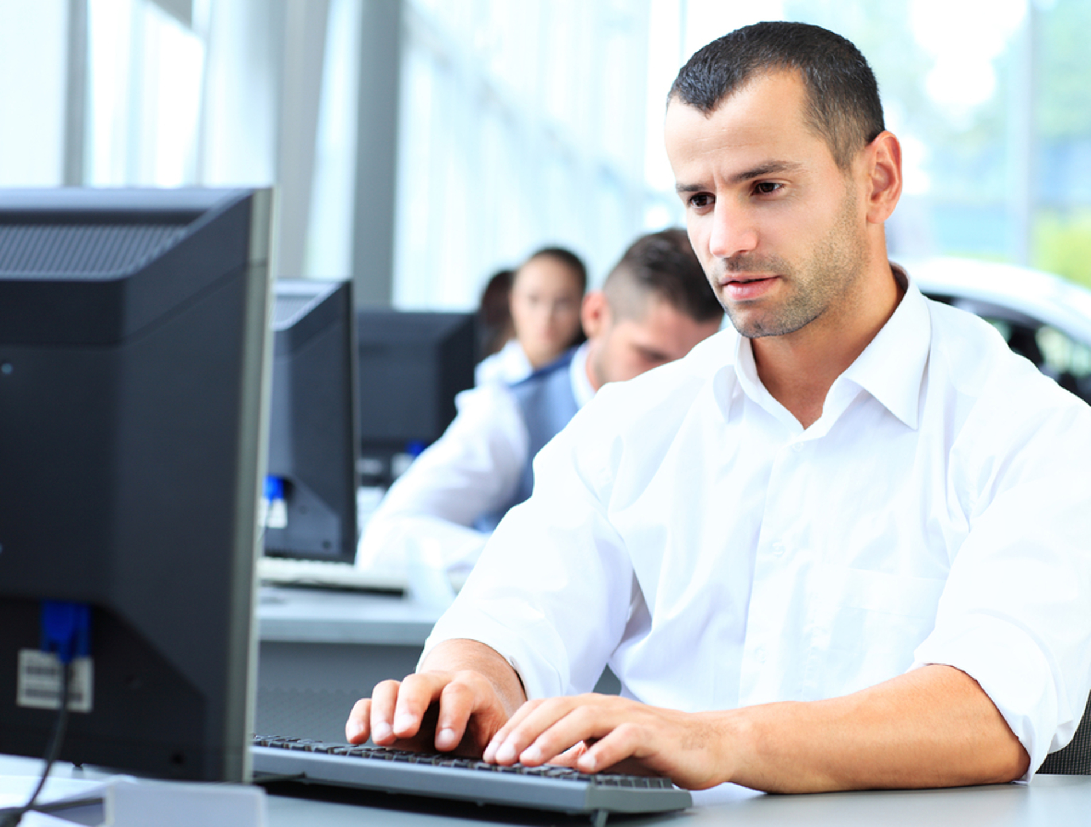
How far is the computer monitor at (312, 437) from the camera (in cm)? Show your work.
Edge pixels: (319, 280), (308, 559)
True size: about 26.6 cm
Size in pixels = sqrt((319 - 308)^2 + (559 - 280)^2) = 279 px
Focal length: about 2560 px
Distance from the camera = focal length * true size / size in pixels = 2560 * 26.6 / 279 = 244.1 cm
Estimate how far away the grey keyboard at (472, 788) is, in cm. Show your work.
Edge pixels: (253, 760), (689, 807)
True size: about 29.8 cm
Size in pixels = sqrt((689 - 253)^2 + (807 - 760)^2) = 439 px
Distance from the camera = focal length * true size / size in pixels = 2560 * 29.8 / 439 = 173.8 cm
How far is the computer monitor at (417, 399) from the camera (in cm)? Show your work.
Edge pixels: (385, 309), (385, 488)
True size: about 22.4 cm
Size in pixels = 488 - 309 = 179 px
Distance from the camera = focal length * true size / size in pixels = 2560 * 22.4 / 179 = 320.4 cm
